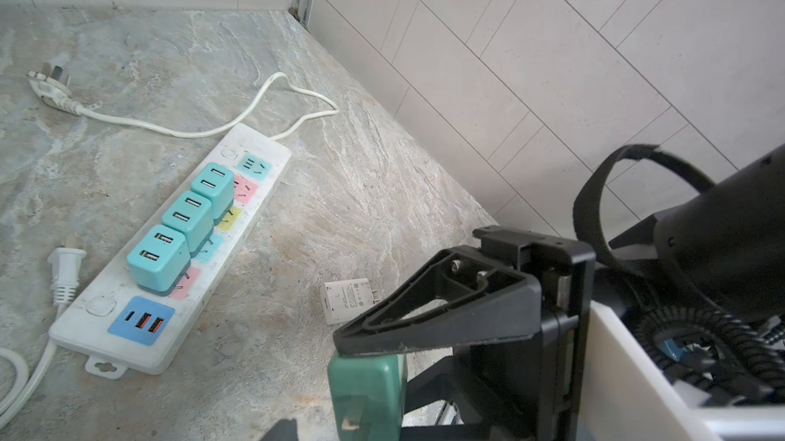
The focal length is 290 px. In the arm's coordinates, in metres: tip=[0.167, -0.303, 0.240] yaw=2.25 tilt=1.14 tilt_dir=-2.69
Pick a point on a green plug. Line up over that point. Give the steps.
Green plug: pixel (368, 395)
Going straight down, the gripper lands at: (357, 439)
Offset right in the picture ≈ 0.001 m
Offset up in the picture ≈ 0.014 m
Picture right, in the arm's axes = (cos(yaw), sin(yaw)) = (cos(2.25), sin(2.25)) = (-0.628, 0.778)
Picture up, in the arm's axes = (-sin(yaw), cos(yaw)) = (-0.778, -0.628)
Move = offset right · picture right + offset up · picture up = 0.001 · (-0.628, 0.778) + 0.014 · (-0.778, -0.628) = (-0.012, -0.008) m
New position = tip + move = (0.167, -0.303) + (-0.012, -0.008) = (0.155, -0.311) m
Length of the move = √((-0.012)² + (-0.008)²) = 0.014 m
Lined up before moving (within 0.02 m)? 0.014 < 0.02, so yes
